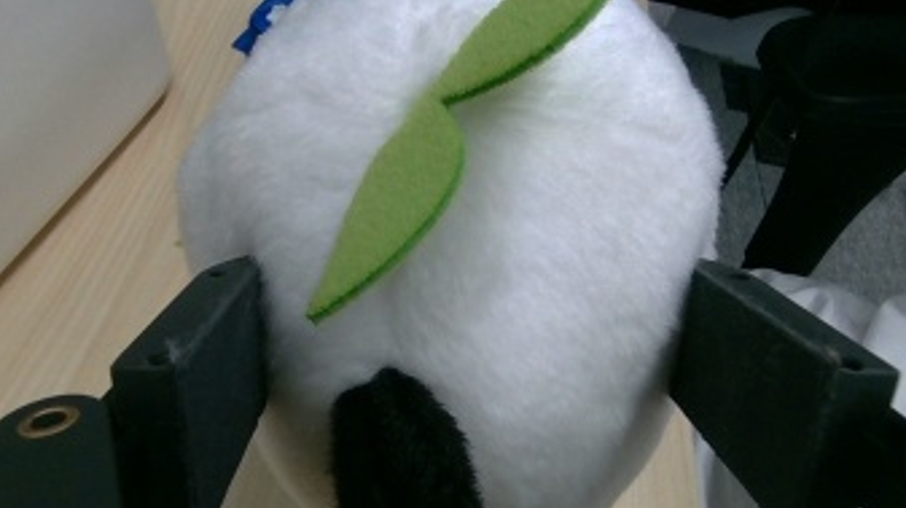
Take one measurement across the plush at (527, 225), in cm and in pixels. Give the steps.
True size ≈ 7.6 cm
Edge pixels: (268, 323), (716, 155)
Size in the image = √((716 - 268)² + (323 - 155)²) = 478 px
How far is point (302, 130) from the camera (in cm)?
9.2
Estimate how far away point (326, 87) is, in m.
0.093
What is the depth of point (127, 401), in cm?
6.7
